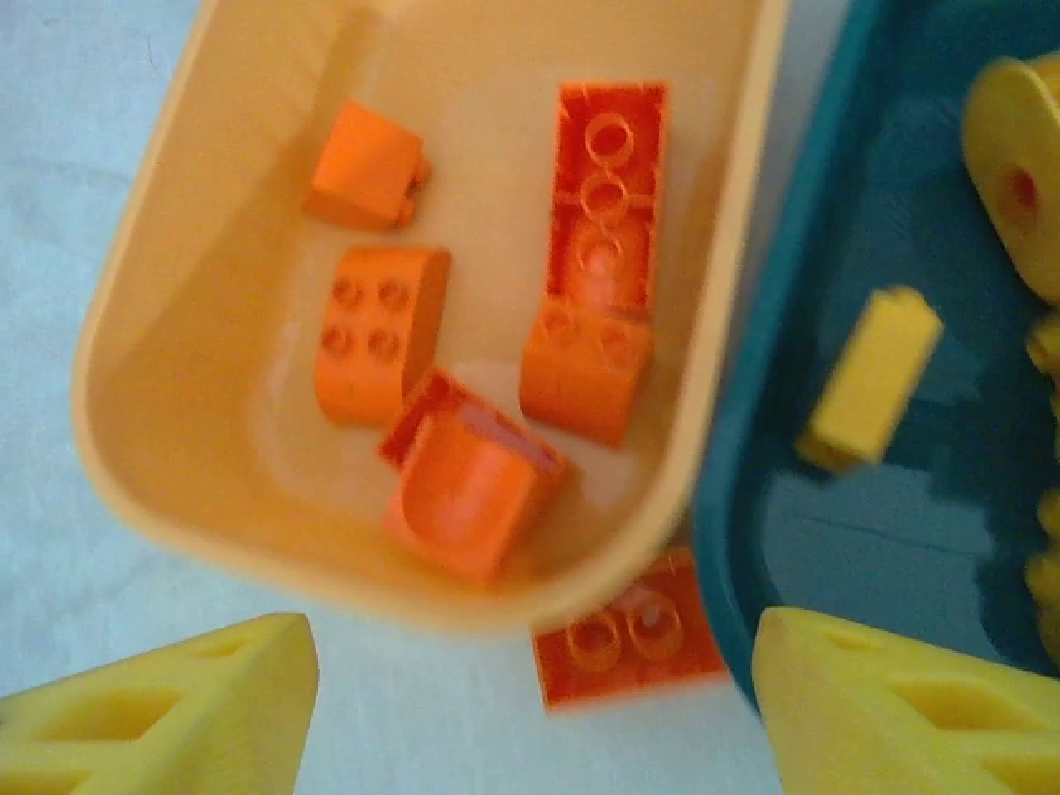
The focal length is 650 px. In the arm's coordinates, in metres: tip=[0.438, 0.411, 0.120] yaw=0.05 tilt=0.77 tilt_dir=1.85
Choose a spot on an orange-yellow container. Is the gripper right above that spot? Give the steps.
Orange-yellow container: at (158, 356)
Spot straight below the gripper: (600, 620)
Gap right in the picture ≈ -0.123 m
Gap up in the picture ≈ 0.074 m
Picture right, in the arm's axes = (cos(yaw), sin(yaw)) = (cos(0.05), sin(0.05)) = (0.999, 0.050)
Picture up, in the arm's axes = (-sin(yaw), cos(yaw)) = (-0.050, 0.999)
Move = gap right × picture right + gap up × picture up = -0.123 × (0.999, 0.050) + 0.074 × (-0.050, 0.999) = (-0.127, 0.068) m
Target = tip + move = (0.438, 0.411) + (-0.127, 0.068) = (0.311, 0.479) m
Length of the move = √((-0.127)² + 0.068²) = 0.144 m
Lined up (within 0.02 m)? 0.144 ≥ 0.02, so no
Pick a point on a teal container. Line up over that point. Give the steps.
Teal container: at (928, 497)
Spot straight below the gripper: (600, 620)
Gap right in the picture ≈ 0.087 m
Gap up in the picture ≈ 0.030 m
Picture right, in the arm's axes = (cos(yaw), sin(yaw)) = (cos(0.05), sin(0.05)) = (0.999, 0.050)
Picture up, in the arm's axes = (-sin(yaw), cos(yaw)) = (-0.050, 0.999)
Move = gap right × picture right + gap up × picture up = 0.087 × (0.999, 0.050) + 0.030 × (-0.050, 0.999) = (0.085, 0.034) m
Target = tip + move = (0.438, 0.411) + (0.085, 0.034) = (0.523, 0.445) m
Length of the move = √(0.085² + 0.034²) = 0.092 m
Lined up already (within 0.02 m)? 0.092 ≥ 0.02, so no
